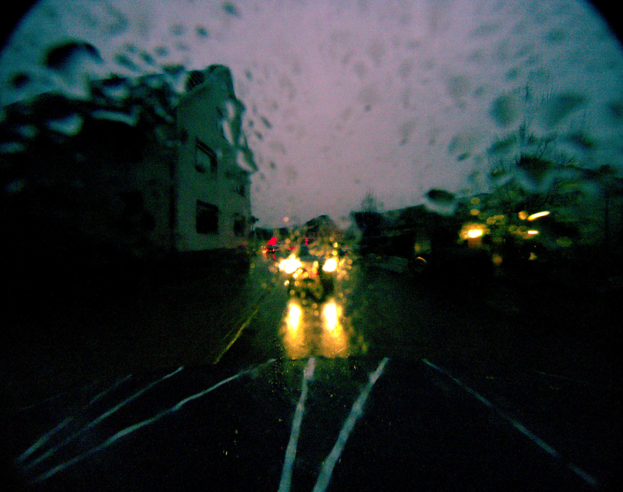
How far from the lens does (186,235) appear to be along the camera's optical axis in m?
8.78

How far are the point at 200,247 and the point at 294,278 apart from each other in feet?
15.4

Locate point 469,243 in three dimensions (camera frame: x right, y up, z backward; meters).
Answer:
(9.88, 0.29, -13.78)

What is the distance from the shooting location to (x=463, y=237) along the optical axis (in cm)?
1376

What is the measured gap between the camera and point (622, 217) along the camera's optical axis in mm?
19153

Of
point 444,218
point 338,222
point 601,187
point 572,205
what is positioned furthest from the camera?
point 338,222

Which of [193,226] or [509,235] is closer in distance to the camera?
[193,226]

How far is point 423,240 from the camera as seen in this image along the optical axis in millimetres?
18165

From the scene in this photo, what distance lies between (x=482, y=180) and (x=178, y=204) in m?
10.8

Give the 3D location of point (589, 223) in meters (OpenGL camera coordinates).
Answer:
(23.50, 2.09, -18.55)

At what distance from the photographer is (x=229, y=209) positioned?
1283 centimetres

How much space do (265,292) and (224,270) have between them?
4874 millimetres

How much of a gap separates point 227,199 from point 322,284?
7811 mm

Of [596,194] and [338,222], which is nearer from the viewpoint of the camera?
[596,194]

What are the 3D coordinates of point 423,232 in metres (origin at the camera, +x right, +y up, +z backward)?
(9.29, 1.34, -18.39)

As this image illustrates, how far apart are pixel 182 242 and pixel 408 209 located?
52470 mm

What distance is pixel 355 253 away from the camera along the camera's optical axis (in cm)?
3438

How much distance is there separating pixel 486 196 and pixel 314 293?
159 ft

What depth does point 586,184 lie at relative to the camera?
1868 cm

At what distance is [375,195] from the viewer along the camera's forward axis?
20.4m

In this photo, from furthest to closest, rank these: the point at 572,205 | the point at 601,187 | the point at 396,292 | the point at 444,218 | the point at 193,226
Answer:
the point at 444,218 → the point at 572,205 → the point at 601,187 → the point at 193,226 → the point at 396,292

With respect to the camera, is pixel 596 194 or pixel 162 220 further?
pixel 596 194

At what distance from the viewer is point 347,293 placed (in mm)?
7692
